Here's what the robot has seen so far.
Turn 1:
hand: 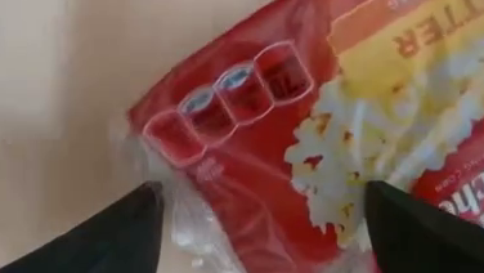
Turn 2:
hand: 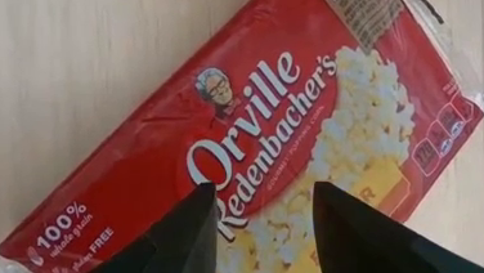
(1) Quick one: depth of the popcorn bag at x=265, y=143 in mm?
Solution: It's 135 mm away.
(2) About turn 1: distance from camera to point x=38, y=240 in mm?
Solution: I'd say 102 mm.
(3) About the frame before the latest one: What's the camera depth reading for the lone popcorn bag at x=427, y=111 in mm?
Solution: About 104 mm.
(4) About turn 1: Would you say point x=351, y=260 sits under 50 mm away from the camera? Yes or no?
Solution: No
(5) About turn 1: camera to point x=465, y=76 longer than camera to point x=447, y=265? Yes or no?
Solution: Yes
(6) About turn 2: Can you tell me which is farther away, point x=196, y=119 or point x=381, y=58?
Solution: Point x=381, y=58 is further.
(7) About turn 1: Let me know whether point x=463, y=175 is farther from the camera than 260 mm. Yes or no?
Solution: No
